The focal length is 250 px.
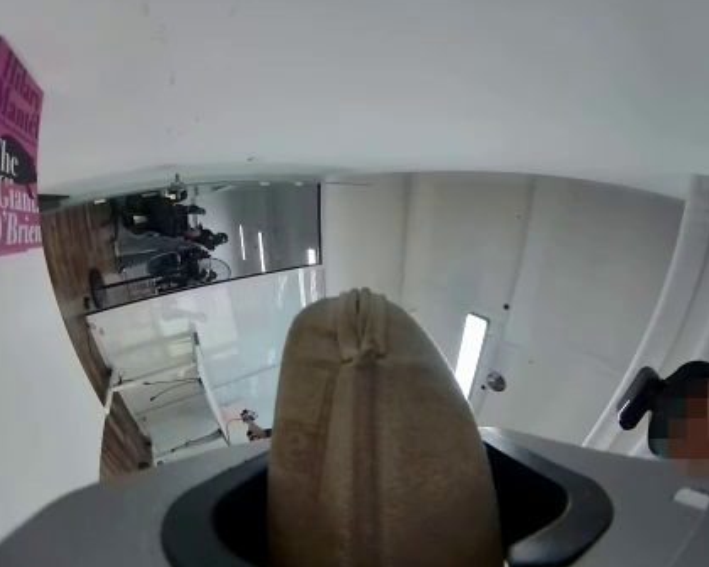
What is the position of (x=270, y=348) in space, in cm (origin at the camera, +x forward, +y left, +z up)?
(316.1, 108.2, -81.4)

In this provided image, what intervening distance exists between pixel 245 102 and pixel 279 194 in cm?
252.1

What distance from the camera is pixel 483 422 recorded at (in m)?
2.652

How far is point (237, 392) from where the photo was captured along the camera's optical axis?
301.9 cm

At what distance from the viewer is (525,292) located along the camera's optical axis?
2.111m

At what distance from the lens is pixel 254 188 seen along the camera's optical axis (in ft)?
9.246

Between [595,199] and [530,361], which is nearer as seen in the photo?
[595,199]

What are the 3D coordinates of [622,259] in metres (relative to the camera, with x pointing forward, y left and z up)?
(1.339, -2.039, 0.251)

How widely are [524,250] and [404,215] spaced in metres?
1.800

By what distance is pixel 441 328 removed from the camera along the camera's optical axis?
3.168 metres

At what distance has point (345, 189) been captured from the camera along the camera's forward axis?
3.081 meters

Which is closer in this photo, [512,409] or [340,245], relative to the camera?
[512,409]

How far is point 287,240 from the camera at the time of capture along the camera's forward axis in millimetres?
3094

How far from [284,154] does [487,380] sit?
2911 mm

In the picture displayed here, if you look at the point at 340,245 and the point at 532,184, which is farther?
the point at 340,245

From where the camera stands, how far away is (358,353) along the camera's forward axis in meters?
0.071

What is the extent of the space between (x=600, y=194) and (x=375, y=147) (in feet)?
6.066
